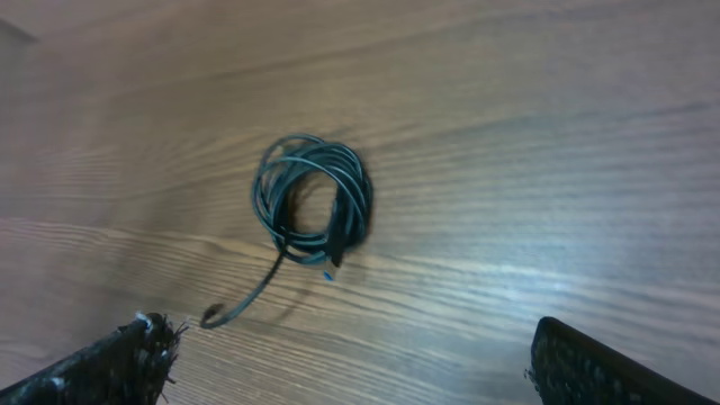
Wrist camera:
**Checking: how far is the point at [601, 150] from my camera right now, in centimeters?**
26 cm or so.

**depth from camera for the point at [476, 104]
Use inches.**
Depth: 12 in.

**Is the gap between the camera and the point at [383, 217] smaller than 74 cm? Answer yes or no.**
Yes.

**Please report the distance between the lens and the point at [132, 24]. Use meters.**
The point at [132, 24] sits about 0.61 m away.

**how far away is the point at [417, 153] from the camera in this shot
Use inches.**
13 in.

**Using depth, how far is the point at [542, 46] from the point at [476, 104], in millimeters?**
approx 69 mm

